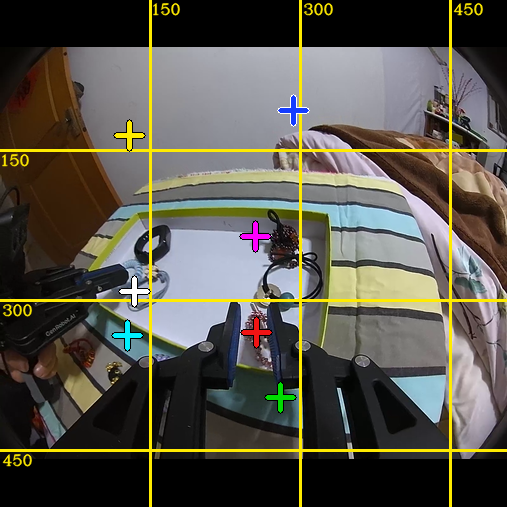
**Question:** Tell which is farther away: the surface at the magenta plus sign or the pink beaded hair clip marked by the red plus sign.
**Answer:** the surface at the magenta plus sign

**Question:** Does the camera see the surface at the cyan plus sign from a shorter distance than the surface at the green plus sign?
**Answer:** no

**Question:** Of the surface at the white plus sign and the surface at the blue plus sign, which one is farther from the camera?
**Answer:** the surface at the blue plus sign

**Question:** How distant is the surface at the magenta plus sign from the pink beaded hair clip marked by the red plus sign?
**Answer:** approx. 11.6 centimetres

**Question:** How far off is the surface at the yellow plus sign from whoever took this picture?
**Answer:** approx. 86.5 centimetres

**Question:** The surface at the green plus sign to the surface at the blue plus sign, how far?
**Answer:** approx. 139.0 centimetres

